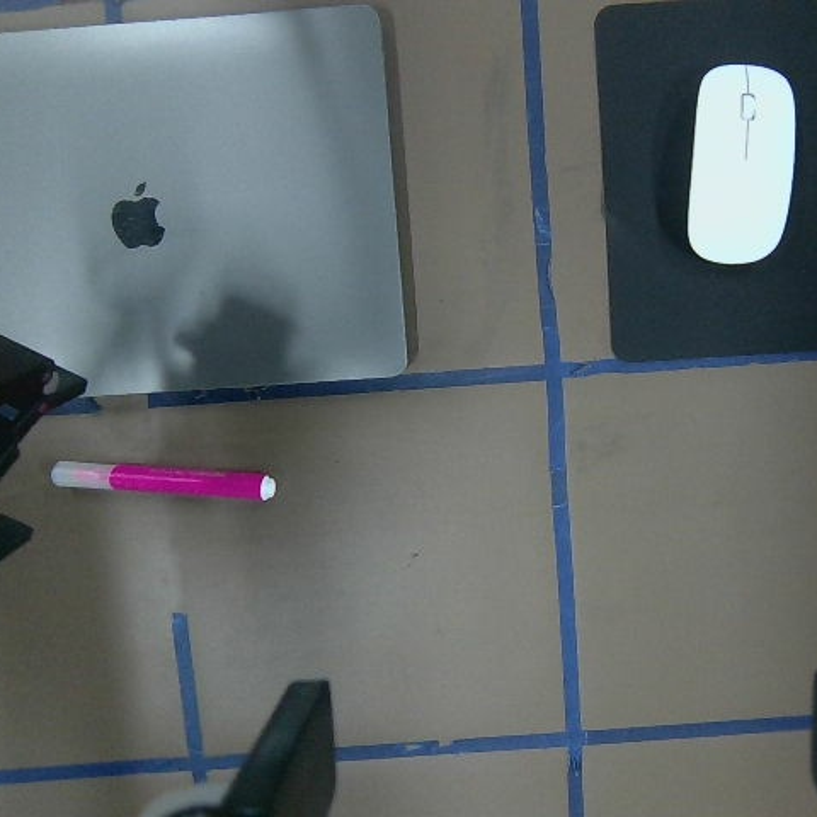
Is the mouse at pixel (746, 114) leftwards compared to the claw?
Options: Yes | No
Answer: No
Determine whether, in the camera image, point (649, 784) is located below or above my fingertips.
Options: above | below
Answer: below
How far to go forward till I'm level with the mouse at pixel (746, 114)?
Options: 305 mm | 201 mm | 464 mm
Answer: 305 mm
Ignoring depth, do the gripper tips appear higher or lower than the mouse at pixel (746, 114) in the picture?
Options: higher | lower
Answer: lower
